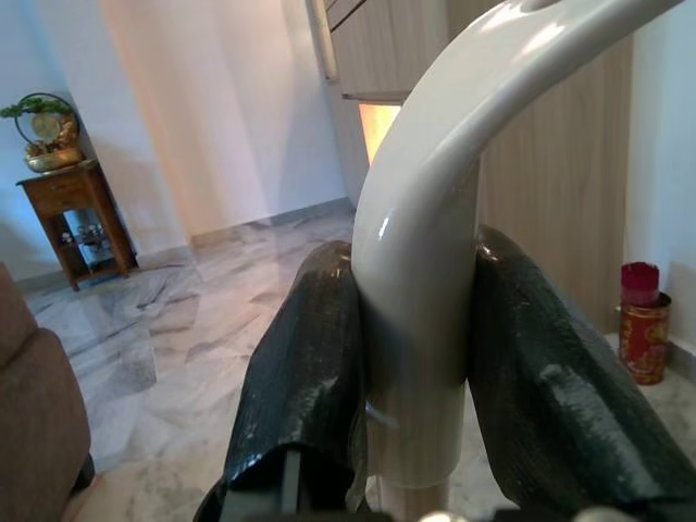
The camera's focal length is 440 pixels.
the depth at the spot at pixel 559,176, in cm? about 106.8 cm
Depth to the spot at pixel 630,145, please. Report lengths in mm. about 1068 mm
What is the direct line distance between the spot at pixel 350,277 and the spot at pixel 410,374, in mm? about 21 mm
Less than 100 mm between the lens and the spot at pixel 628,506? yes
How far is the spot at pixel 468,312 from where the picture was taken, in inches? about 2.9 in
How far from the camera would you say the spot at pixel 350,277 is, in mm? about 75 mm
